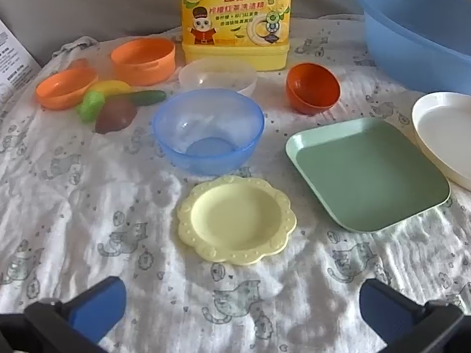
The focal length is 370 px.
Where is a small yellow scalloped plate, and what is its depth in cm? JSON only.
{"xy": [236, 219], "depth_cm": 31.4}
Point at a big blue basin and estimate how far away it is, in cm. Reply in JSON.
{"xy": [434, 34], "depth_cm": 55.3}
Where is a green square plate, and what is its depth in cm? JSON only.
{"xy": [366, 172], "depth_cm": 35.5}
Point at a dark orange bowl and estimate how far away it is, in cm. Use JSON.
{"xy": [312, 88], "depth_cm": 42.7}
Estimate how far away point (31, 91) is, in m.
0.478
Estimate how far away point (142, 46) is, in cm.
50.7
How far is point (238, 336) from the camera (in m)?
0.240
